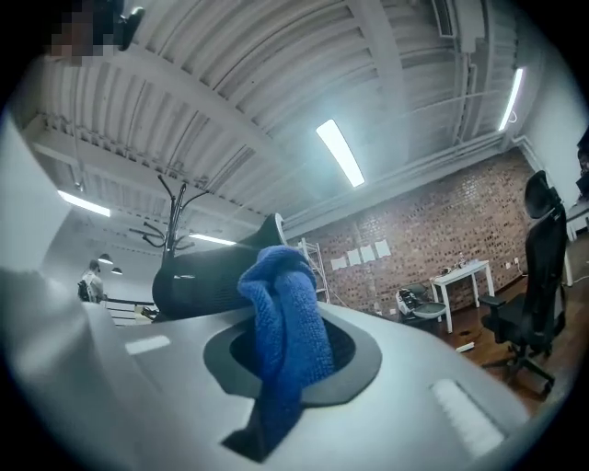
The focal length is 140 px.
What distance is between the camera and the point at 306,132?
161.5 centimetres

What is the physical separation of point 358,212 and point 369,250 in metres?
0.775

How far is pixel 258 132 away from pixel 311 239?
7.496ft

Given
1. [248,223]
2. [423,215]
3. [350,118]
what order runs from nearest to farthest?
1. [350,118]
2. [423,215]
3. [248,223]

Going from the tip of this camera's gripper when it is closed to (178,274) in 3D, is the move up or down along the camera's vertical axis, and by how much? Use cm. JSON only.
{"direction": "down", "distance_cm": 3.7}

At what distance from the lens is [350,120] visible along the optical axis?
1461mm

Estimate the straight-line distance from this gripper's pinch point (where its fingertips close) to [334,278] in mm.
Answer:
2699

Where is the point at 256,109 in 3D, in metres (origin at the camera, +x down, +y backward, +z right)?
(-1.423, -1.262, -0.453)

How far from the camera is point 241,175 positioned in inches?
85.39

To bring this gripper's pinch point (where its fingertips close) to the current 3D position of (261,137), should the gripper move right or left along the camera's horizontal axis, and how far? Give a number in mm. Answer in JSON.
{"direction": "left", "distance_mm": 401}

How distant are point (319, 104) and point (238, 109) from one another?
0.939 m

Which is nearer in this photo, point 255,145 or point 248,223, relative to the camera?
point 255,145

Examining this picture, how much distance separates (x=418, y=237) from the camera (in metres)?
1.872

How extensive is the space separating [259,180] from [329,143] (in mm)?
1517

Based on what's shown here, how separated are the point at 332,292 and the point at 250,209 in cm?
248.1

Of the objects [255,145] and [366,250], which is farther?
[366,250]

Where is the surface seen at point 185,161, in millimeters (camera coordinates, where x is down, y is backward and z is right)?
(-1080, -1632, -1659)

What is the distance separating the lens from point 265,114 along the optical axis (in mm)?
1336

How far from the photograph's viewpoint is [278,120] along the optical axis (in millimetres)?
1435

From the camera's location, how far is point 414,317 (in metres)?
1.286

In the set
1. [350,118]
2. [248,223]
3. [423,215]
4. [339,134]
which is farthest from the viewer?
[248,223]

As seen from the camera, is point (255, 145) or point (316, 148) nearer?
point (255, 145)

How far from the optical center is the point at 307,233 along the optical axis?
10.440 ft

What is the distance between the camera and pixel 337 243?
2704 millimetres

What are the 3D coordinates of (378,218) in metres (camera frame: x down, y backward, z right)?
(-0.270, -2.345, 1.539)

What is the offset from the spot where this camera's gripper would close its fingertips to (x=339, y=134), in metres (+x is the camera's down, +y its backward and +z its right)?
(-0.996, -1.032, 0.424)

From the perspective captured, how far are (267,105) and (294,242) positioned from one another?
2724 mm
